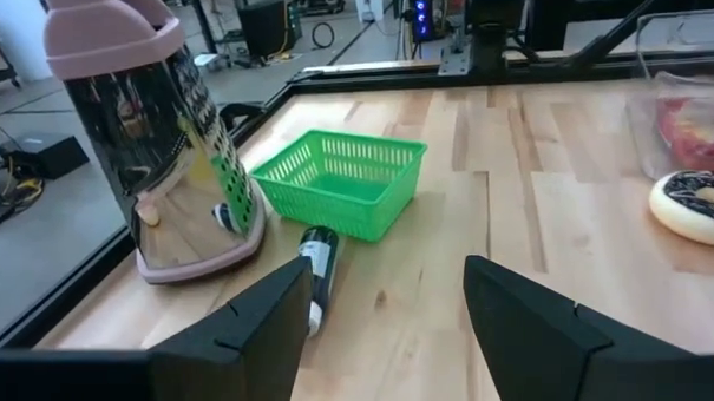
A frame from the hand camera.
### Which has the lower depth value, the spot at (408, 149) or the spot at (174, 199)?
spot at (174, 199)

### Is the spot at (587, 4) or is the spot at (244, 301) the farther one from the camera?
spot at (587, 4)

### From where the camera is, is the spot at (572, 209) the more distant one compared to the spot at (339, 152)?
nope

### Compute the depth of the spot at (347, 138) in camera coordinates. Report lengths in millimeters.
433

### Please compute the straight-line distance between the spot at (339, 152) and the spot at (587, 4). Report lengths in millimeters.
769

